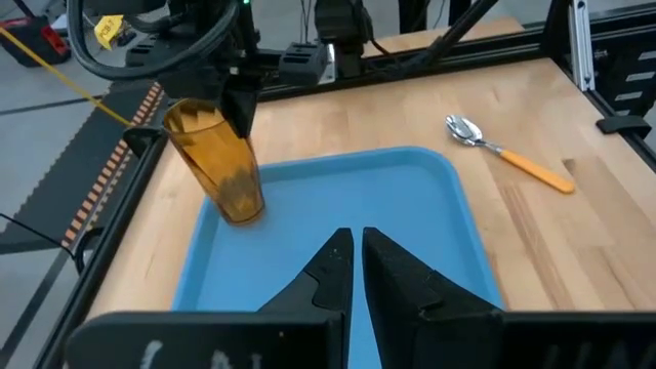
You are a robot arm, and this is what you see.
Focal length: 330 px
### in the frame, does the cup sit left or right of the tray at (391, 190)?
Left.

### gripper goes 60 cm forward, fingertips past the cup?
Yes.

